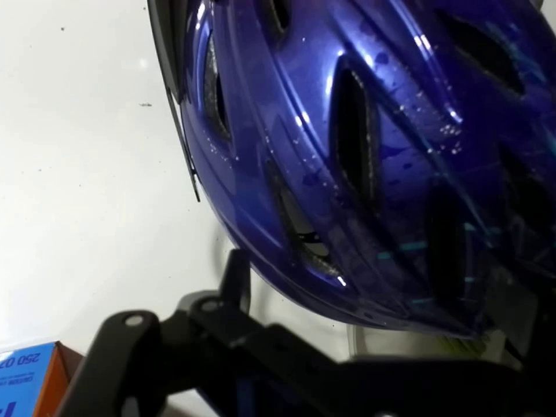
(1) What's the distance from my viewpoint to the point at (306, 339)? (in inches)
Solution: about 14.9 in
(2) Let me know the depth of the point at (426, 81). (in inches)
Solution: about 6.1 in
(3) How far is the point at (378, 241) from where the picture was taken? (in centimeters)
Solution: about 17.6 cm
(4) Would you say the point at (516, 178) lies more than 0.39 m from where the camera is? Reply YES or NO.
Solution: NO
